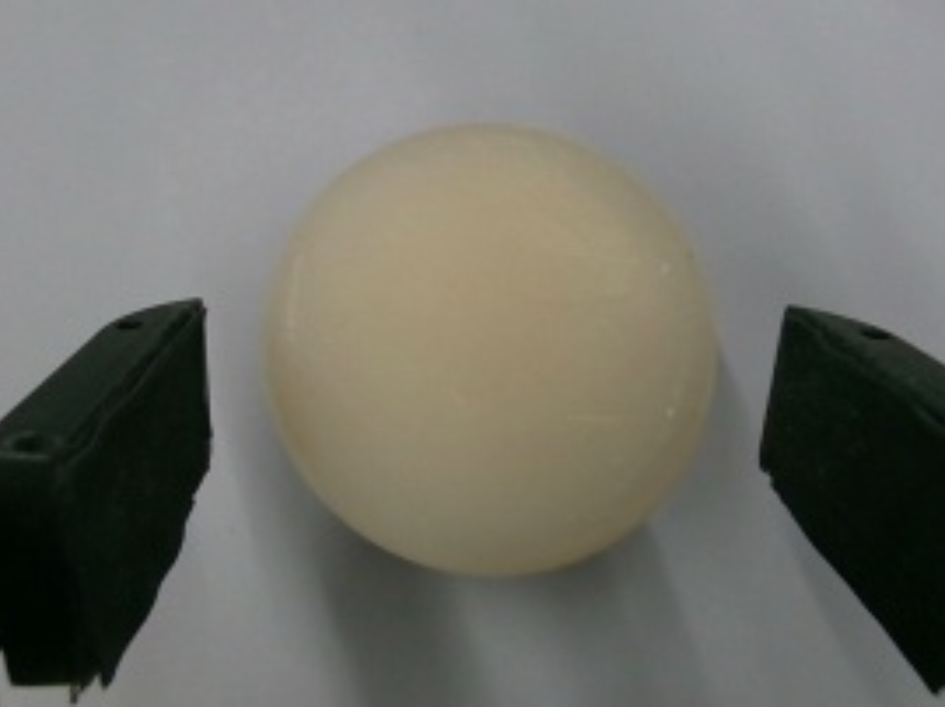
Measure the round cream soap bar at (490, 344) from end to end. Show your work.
Actual size ≈ 6.5 cm
Edges: (490, 127), (490, 575)
Apparent size = 575 − 127 = 448 px
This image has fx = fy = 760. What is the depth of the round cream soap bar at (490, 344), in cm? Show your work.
Depth = focal length × actual size / apparent size = 760 × 6.5 / 448 = 11.0 cm
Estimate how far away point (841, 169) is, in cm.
15.0
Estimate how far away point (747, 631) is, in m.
0.127
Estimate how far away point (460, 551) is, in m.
0.100
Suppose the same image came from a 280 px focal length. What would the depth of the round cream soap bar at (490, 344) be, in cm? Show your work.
Depth = focal length × actual size / apparent size = 280 × 6.5 / 448 = 4.1 cm
